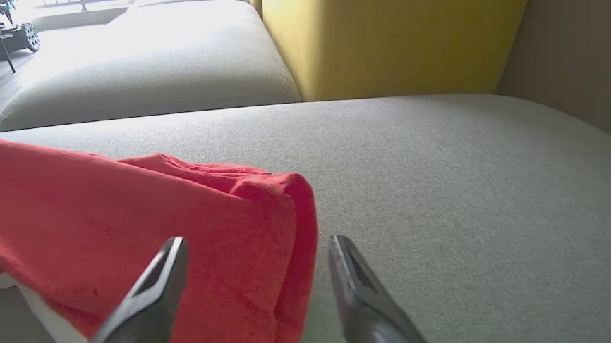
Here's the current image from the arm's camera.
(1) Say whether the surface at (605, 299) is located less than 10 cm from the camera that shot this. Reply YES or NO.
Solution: NO.
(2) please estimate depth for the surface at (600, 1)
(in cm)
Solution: Around 42.5 cm.
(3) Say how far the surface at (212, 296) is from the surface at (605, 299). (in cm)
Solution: Around 20.8 cm.
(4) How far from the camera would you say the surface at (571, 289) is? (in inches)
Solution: About 8.2 in from the camera.
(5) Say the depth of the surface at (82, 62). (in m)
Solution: 0.665 m or so.
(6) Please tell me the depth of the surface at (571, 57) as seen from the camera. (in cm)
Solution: Maybe 47.0 cm.
